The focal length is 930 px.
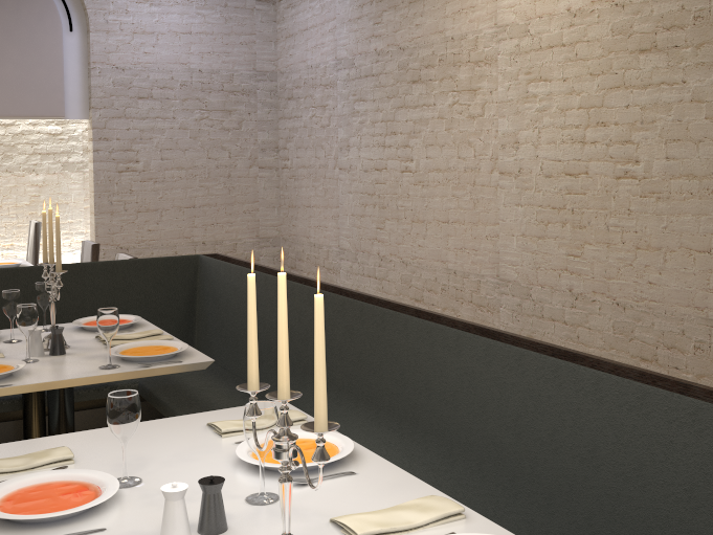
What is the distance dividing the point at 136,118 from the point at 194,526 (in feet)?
24.9

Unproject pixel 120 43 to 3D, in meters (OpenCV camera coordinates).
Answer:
(-2.32, -2.21, 9.08)

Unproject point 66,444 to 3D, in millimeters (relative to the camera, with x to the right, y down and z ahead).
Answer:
(-832, 505, 2761)

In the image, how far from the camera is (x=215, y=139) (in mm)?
9634

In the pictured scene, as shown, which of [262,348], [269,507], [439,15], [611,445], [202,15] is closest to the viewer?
[269,507]

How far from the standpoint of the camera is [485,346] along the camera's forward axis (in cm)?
293

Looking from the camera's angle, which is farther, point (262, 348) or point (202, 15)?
point (202, 15)

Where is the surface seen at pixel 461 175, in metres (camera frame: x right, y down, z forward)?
(0.79, -0.69, 6.90)

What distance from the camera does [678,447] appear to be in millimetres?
2230

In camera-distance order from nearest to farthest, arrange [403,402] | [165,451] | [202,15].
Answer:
[165,451] → [403,402] → [202,15]

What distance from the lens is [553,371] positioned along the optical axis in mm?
2639

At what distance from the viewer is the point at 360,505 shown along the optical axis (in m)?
2.24

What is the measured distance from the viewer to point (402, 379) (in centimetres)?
338

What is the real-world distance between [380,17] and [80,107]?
3244 millimetres

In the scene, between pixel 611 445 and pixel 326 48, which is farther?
pixel 326 48

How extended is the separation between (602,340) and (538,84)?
1.71 m

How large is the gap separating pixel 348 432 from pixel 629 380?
5.26 ft

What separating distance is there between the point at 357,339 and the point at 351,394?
0.22 metres

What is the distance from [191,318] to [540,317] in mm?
2309

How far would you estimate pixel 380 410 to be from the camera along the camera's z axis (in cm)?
352

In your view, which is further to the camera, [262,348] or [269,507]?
[262,348]

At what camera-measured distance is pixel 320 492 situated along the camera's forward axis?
233 centimetres

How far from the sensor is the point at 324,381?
166cm
